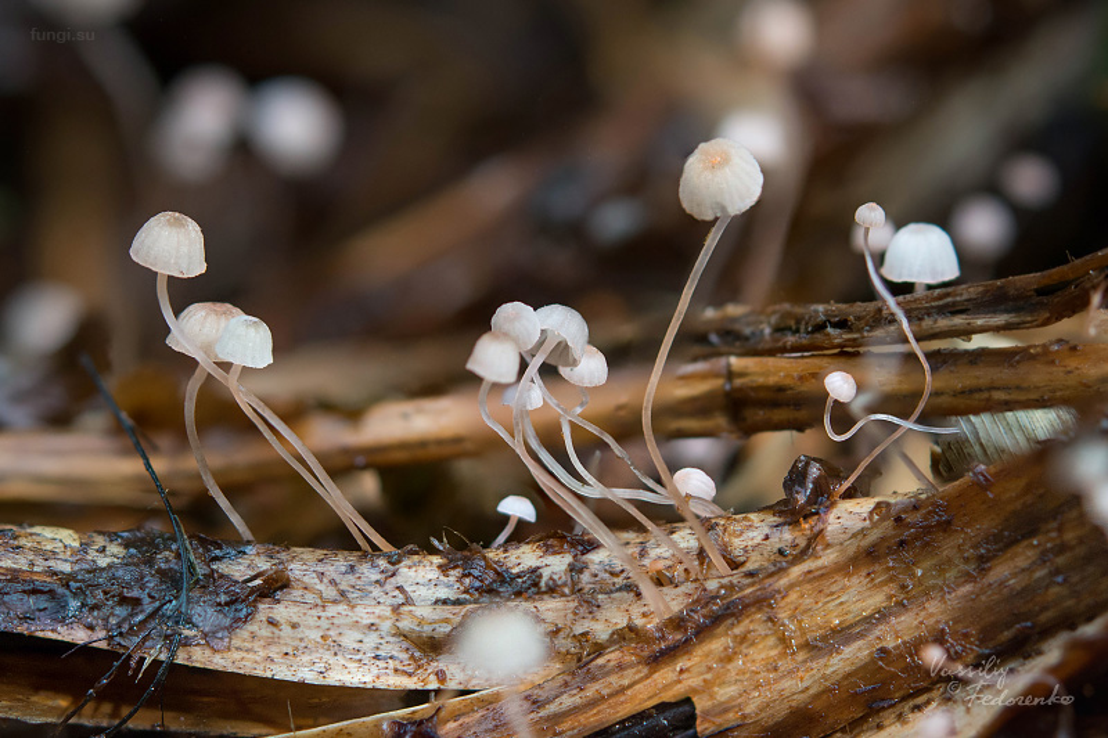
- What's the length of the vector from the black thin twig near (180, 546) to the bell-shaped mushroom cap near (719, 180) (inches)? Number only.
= 1.5
